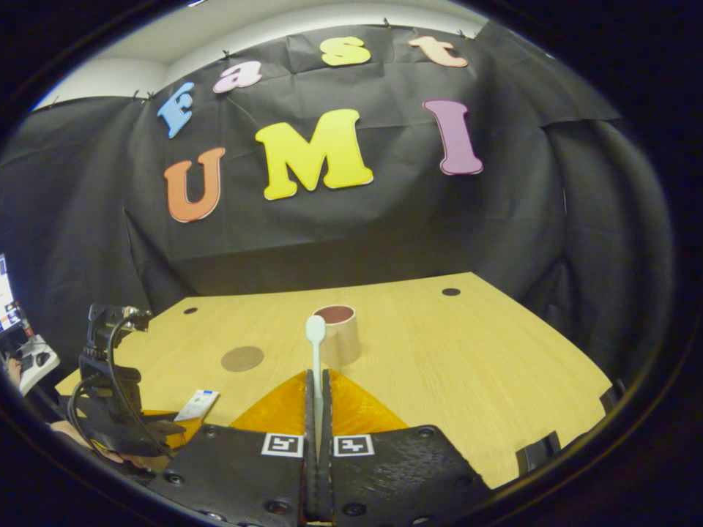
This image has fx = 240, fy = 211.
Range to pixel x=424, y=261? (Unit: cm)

I'd estimate 72.7 centimeters.

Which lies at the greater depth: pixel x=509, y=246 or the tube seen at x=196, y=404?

Probably pixel x=509, y=246.

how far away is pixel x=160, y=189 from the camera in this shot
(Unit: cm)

The camera is 69.0 centimeters from pixel x=160, y=189.

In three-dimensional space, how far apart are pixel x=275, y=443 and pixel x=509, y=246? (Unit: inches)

About 33.2 inches.

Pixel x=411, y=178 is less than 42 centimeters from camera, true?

no

